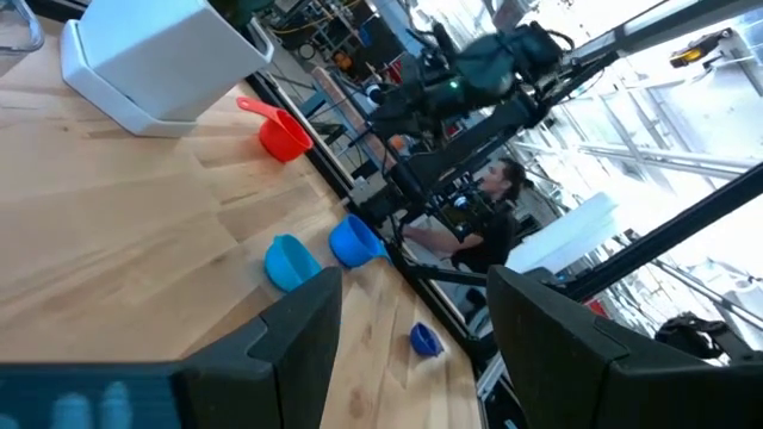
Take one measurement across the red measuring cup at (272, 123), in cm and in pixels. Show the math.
Actual span: about 10.8 cm
Edges: (253, 99), (298, 156)
Span in the image = sqrt((298 - 253)^2 + (156 - 99)^2) = 73 px
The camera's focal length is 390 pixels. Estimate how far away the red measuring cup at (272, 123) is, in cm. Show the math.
Distance from the camera = focal length * actual span / span in the image = 390 * 10.8 / 73 = 57.7 cm
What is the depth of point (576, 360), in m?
0.066
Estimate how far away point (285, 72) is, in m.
3.908
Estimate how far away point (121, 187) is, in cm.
30.7
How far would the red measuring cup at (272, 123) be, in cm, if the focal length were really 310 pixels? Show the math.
Distance from the camera = focal length * actual span / span in the image = 310 * 10.8 / 73 = 45.9 cm
